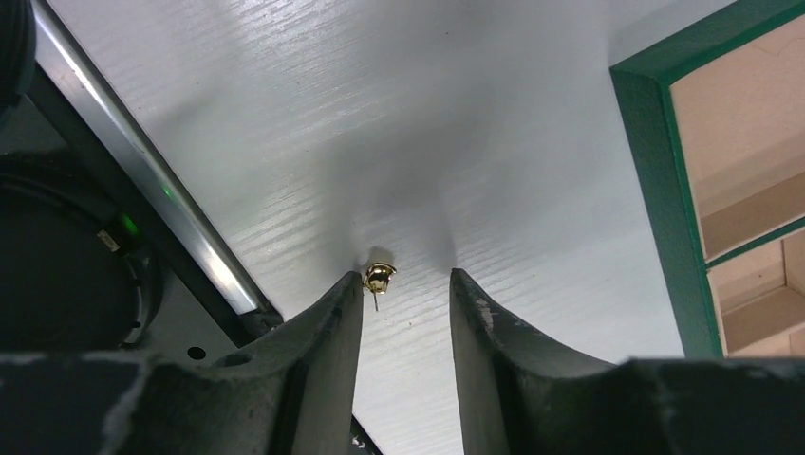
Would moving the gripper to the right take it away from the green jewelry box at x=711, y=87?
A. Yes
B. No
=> B
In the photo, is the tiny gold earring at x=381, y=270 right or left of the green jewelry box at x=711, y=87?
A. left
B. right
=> A
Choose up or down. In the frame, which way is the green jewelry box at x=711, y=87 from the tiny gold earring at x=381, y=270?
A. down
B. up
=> B
